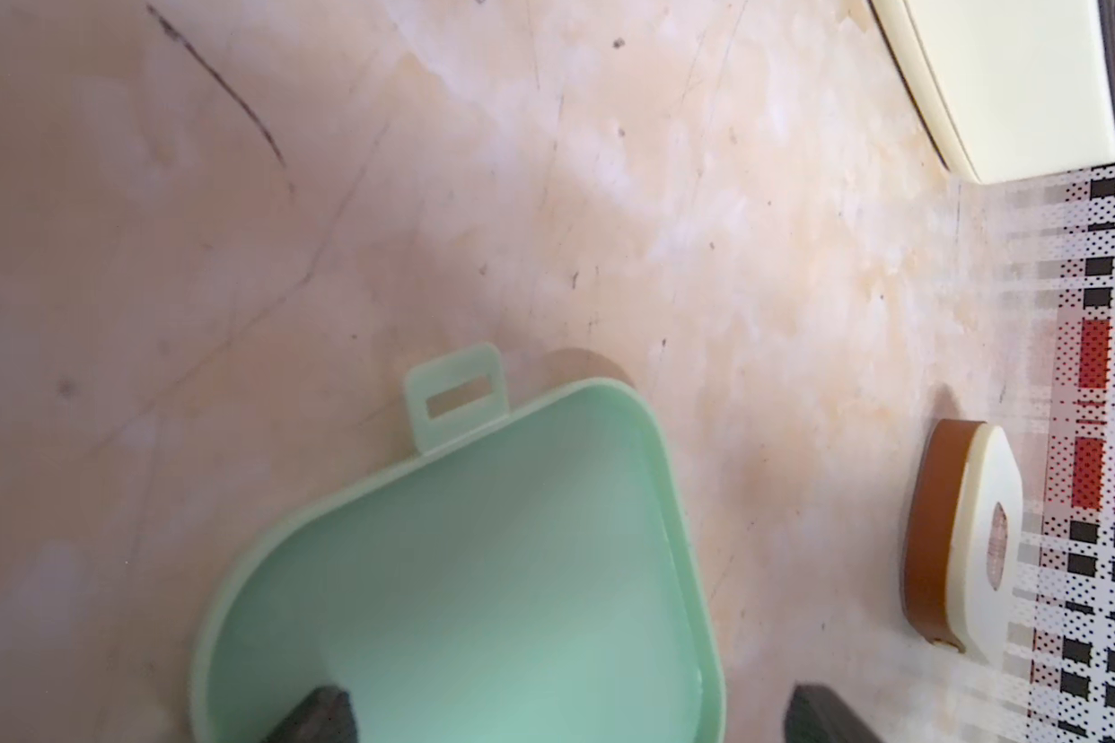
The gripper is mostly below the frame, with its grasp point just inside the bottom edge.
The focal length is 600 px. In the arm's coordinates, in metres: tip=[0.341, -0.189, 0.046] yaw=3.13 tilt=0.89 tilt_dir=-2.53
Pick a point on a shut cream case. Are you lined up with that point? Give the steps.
Shut cream case: pixel (988, 536)
Spot straight below the gripper: (456, 659)
Error right in the picture: about 0.303 m
Error up in the picture: about -0.026 m (as if seen from straight overhead; perspective puts the point's pixel above the landing spot)
Picture right, in the arm's axes = (cos(yaw), sin(yaw)) = (cos(3.13), sin(3.13)) = (-1.000, 0.012)
Picture up, in the arm's axes = (-sin(yaw), cos(yaw)) = (-0.012, -1.000)
Move = error right * picture right + error up * picture up = 0.303 * (-1.000, 0.012) + (-0.026) * (-0.012, -1.000) = (-0.303, 0.030) m
New position = tip + move = (0.341, -0.189) + (-0.303, 0.030) = (0.038, -0.159) m
Distance to move = sqrt((-0.303)^2 + 0.030^2) = 0.304 m
Lined up (within 0.02 m)? 0.304 >= 0.02, so no
